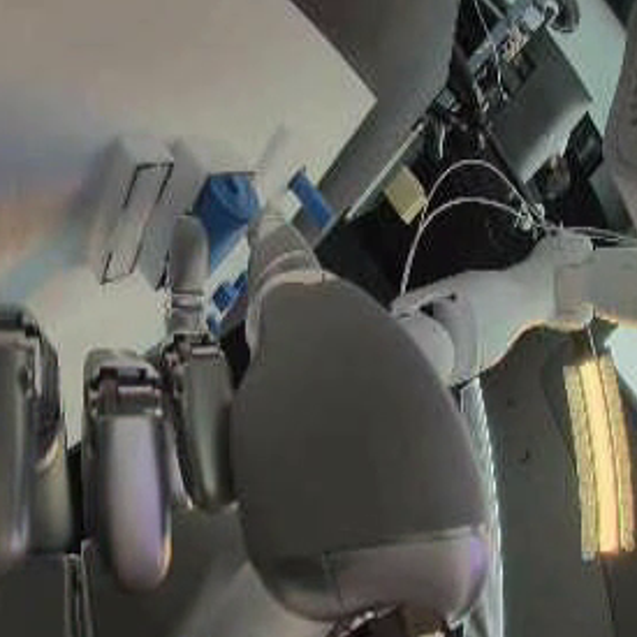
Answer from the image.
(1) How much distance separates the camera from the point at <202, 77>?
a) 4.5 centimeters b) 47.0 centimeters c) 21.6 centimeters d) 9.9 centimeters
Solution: d
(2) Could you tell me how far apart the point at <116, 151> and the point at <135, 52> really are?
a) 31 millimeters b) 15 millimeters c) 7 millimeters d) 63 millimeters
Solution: a
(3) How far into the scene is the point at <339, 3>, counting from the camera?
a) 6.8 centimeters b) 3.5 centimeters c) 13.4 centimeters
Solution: c
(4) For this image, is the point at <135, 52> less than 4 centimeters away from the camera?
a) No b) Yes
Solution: a
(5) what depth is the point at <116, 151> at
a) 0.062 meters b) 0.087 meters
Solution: b
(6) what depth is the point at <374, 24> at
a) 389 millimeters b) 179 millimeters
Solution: b
